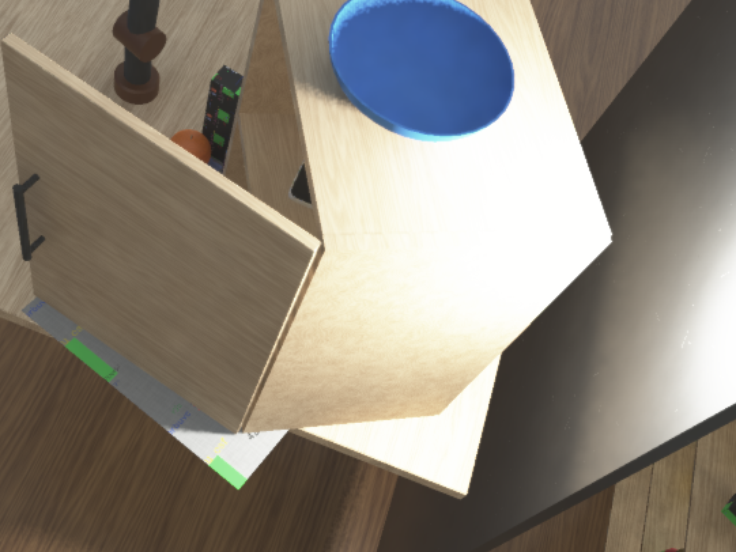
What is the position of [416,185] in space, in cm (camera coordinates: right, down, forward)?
(4.8, -9.0, 87.1)

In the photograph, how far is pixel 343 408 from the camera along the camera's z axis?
1.230 metres

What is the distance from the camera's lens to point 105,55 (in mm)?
1505

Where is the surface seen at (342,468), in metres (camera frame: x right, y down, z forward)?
(-0.067, 0.499, 2.252)

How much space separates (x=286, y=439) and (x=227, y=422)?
3.444 feet

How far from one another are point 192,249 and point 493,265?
1.030 feet

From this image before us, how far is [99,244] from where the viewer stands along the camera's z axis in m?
1.024

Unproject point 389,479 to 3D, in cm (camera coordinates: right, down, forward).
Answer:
(5.7, 53.1, 227.3)

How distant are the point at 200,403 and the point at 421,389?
31.0 cm

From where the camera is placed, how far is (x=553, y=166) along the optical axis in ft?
3.059

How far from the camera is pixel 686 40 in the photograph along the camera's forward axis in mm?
1466

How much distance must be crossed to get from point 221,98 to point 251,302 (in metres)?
0.513

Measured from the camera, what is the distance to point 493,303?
992 millimetres

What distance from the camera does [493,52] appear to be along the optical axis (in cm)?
93.6

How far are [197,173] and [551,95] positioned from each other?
415 mm

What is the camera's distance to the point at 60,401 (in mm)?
2139

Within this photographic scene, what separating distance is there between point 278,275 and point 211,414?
43.8 centimetres

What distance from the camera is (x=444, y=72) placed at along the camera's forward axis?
37.34 inches
